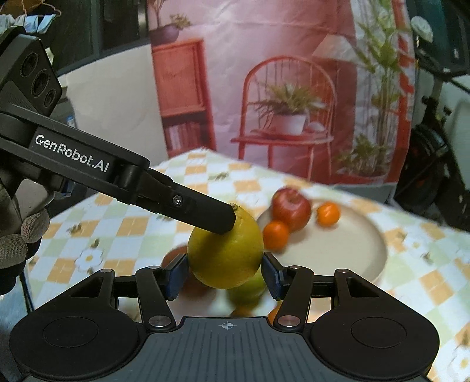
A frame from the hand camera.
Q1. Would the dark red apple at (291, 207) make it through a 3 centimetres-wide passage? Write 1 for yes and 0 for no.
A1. 0

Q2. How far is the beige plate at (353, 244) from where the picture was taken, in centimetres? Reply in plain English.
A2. The camera is separated from the beige plate at (353, 244) by 27.6 centimetres.

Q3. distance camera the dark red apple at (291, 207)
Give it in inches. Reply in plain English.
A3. From the lens, the dark red apple at (291, 207) is about 11.3 inches away.

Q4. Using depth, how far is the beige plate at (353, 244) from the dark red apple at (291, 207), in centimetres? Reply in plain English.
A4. distance from the beige plate at (353, 244) to the dark red apple at (291, 207) is roughly 11.1 centimetres

